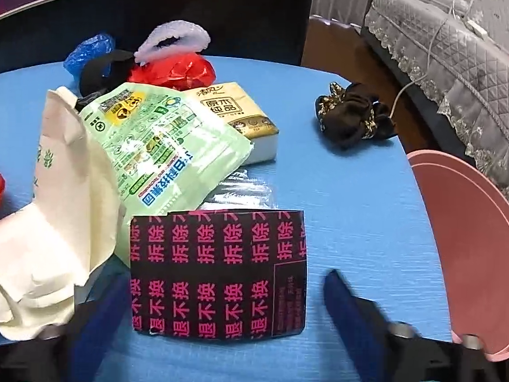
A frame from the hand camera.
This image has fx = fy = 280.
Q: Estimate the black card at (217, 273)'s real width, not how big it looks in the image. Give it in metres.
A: I'd put it at 0.08 meters.
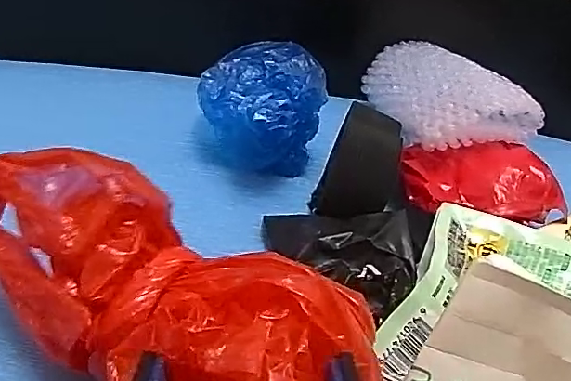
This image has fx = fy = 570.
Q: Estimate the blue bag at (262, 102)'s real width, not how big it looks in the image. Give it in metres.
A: I'd put it at 0.06 meters.
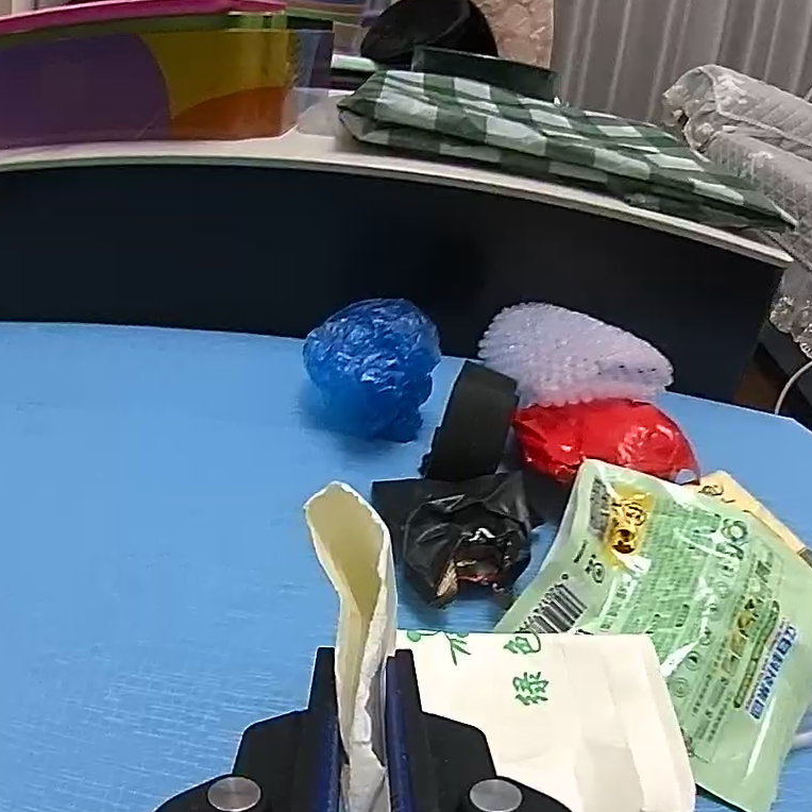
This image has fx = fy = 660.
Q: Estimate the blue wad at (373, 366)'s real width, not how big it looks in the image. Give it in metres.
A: I'd put it at 0.06 meters.
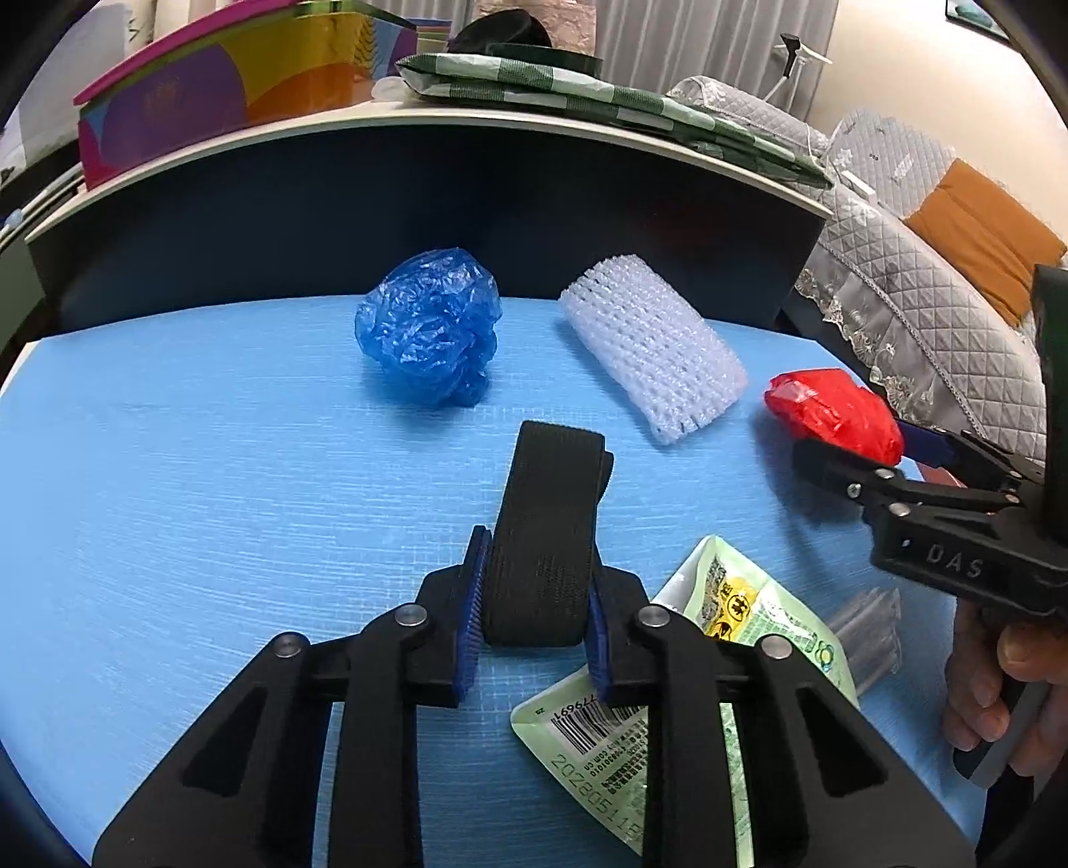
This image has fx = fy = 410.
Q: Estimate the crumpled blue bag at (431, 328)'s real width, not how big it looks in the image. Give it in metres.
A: I'd put it at 0.06 meters.
